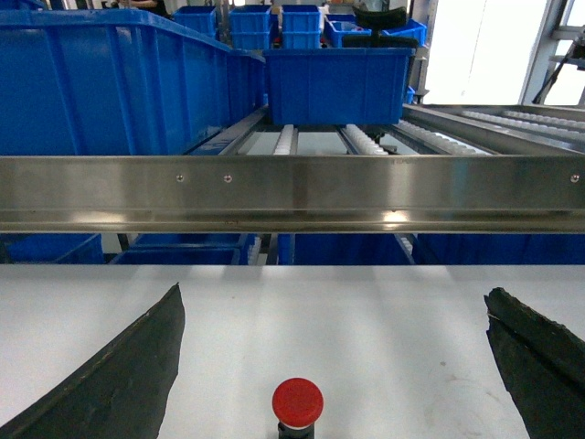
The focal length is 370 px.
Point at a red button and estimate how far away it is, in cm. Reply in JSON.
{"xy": [297, 402], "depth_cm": 27.5}
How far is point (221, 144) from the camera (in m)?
0.514
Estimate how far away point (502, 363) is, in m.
0.095
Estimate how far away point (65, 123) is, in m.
0.418
